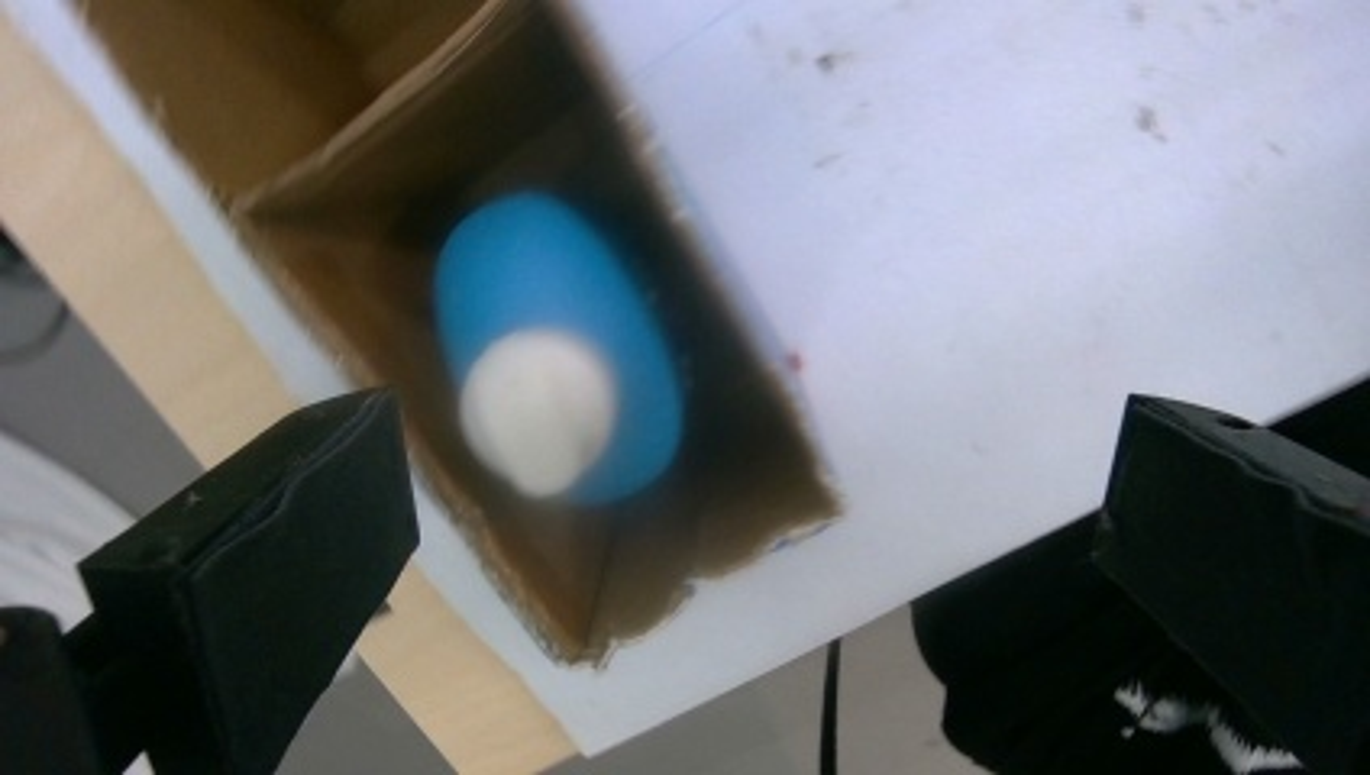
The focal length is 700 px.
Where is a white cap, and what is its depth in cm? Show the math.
Location: (541, 398)
Edges: (479, 362), (601, 453)
Size in pixels = sqrt((601 - 479)^2 + (453 - 362)^2) = 152 px
True size: about 3.2 cm
Depth = focal length * true size / size in pixels = 700 * 3.2 / 152 = 14.7 cm
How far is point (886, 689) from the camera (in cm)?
115.7
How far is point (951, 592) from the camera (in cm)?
49.9
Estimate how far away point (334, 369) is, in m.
0.358
